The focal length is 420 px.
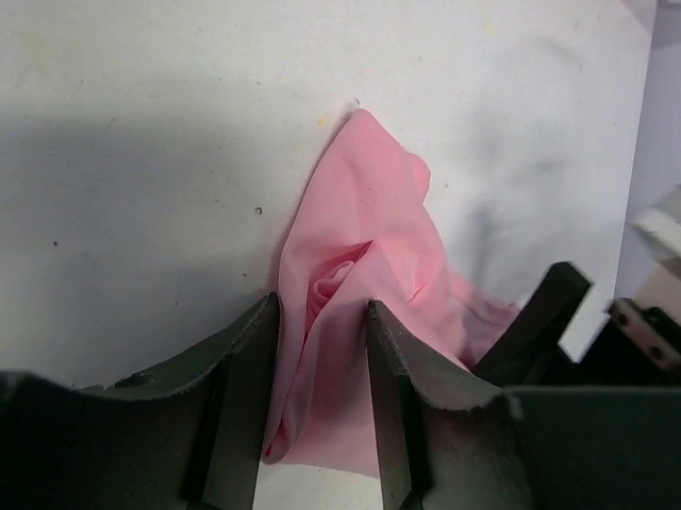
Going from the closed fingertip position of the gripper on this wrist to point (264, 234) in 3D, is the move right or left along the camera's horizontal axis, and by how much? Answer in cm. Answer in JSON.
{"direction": "left", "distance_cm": 2.1}

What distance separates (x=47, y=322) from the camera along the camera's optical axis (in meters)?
0.11

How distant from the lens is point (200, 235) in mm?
132

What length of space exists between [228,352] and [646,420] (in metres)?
0.08

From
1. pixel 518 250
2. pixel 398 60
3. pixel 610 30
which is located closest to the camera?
pixel 398 60

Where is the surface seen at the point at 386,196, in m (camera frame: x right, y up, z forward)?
(0.021, 0.027, 0.182)

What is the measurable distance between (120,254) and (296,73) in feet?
0.28

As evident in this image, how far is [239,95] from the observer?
0.438 ft

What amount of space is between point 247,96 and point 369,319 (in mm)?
84

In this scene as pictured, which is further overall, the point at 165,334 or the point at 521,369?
the point at 521,369

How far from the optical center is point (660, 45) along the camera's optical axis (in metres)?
0.55

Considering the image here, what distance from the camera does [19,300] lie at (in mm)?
101

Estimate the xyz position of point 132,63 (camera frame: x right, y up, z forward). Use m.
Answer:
(-0.055, 0.052, 0.110)

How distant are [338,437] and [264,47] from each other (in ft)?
0.49

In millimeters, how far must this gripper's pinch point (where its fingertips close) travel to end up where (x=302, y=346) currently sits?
22

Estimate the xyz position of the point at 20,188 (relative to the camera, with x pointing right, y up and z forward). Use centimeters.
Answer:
(-7.5, 1.6, 9.7)

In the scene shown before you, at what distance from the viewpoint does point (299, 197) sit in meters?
0.16

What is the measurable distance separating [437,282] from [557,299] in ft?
0.20

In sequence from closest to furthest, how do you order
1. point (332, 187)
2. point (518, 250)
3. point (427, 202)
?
point (332, 187)
point (427, 202)
point (518, 250)

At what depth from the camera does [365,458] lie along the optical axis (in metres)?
0.18

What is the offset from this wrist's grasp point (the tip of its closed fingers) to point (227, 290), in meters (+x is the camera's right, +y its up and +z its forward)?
(-0.032, 0.006, -0.007)

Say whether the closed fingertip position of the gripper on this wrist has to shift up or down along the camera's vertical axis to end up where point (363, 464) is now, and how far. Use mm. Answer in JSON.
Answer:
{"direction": "down", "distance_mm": 75}

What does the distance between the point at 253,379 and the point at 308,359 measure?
0.05m

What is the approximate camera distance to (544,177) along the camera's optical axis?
33.3cm

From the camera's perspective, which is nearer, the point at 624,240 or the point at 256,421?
the point at 256,421

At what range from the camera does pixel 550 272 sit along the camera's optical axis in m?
0.21

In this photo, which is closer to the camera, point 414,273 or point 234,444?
point 234,444
